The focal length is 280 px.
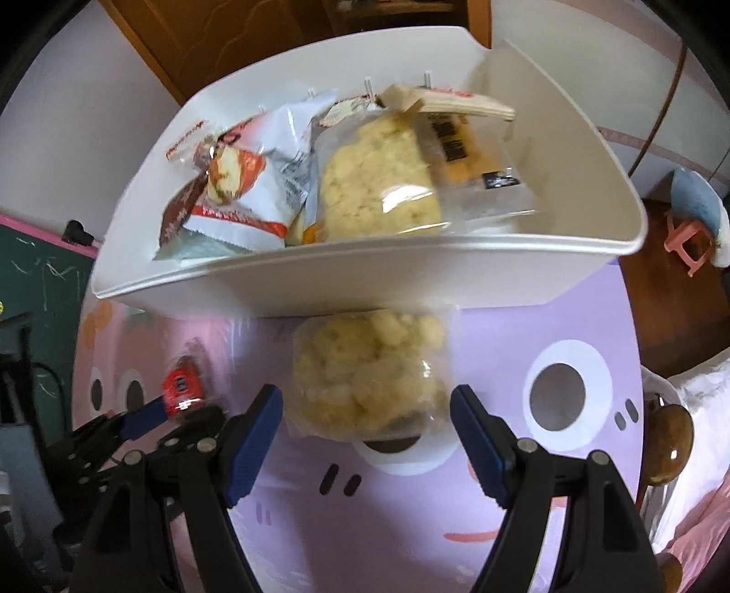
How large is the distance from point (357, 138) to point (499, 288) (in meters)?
0.105

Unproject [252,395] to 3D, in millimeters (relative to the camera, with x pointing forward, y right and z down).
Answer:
(170, -76, 55)

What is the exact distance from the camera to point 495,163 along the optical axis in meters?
0.138

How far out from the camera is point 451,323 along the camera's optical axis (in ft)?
0.513

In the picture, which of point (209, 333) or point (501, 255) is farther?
point (209, 333)

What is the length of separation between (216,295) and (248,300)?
0.018 m

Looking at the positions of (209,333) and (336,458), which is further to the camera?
(209,333)

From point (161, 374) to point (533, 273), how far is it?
27.5cm

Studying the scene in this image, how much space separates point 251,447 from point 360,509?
97 millimetres

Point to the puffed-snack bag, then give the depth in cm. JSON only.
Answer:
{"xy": [369, 370], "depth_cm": 13.8}

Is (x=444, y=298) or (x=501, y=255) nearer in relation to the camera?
(x=501, y=255)

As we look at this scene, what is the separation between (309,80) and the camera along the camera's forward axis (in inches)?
7.91

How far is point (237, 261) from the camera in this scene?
9.3cm

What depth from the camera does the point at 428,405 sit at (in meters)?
0.130

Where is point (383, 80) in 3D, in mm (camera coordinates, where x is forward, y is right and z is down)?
(202, 17, -229)

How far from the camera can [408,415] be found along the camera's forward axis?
0.129 meters

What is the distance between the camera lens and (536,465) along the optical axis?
61mm

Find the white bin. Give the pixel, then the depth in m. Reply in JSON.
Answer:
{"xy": [374, 278], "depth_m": 0.107}

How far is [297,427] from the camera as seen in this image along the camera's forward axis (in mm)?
155
